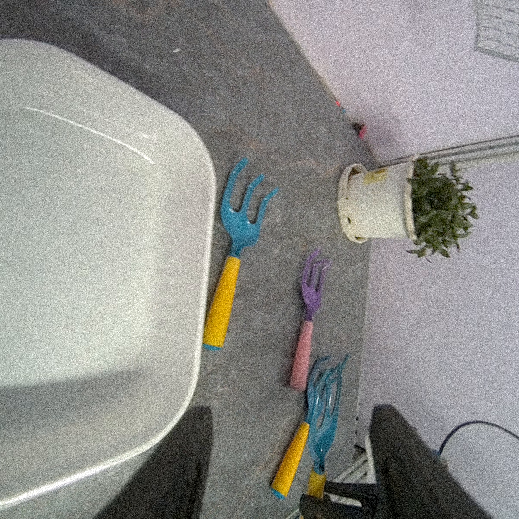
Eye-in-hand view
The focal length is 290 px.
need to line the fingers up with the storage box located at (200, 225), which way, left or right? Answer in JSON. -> {"value": "left"}
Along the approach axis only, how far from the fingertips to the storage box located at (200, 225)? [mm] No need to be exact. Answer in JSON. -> {"value_mm": 181}
